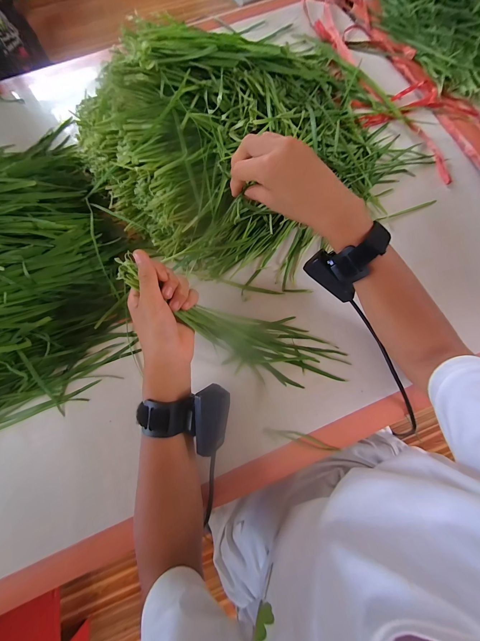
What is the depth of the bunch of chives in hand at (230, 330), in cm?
32.0
